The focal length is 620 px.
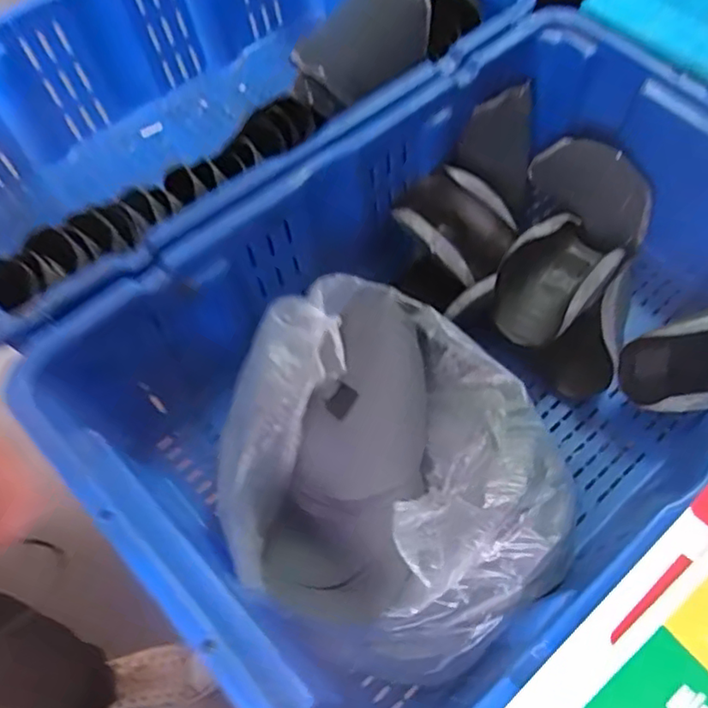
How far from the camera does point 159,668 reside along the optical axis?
1.016 meters

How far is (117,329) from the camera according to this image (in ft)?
1.813

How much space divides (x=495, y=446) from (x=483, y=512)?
0.052 m

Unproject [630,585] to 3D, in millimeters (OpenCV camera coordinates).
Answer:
(178, 149, 375)

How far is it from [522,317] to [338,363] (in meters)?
0.222

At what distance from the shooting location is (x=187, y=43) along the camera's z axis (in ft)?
3.119

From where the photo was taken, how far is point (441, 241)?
0.630 metres

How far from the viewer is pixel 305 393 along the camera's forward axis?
0.487 m

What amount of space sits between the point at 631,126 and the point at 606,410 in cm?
31.4

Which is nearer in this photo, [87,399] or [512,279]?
[87,399]

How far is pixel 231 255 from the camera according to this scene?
0.592m

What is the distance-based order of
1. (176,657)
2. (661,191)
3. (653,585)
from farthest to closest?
(176,657) > (661,191) > (653,585)

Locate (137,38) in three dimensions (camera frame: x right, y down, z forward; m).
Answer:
(-0.284, -0.410, 0.911)

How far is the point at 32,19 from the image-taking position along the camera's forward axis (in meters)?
0.826

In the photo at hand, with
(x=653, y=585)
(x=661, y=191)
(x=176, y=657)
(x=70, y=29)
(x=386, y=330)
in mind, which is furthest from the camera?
(x=176, y=657)

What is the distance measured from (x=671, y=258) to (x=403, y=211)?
33.6 centimetres

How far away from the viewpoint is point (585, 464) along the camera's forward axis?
60.1 centimetres

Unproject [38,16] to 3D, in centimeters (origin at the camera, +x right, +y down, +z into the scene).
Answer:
(-37.2, -39.2, 82.6)

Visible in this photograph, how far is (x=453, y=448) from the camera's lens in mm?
493

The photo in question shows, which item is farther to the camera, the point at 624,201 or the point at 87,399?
the point at 624,201

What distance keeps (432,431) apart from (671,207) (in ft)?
1.403

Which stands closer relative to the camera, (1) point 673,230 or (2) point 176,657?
(1) point 673,230

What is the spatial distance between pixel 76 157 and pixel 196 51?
229mm
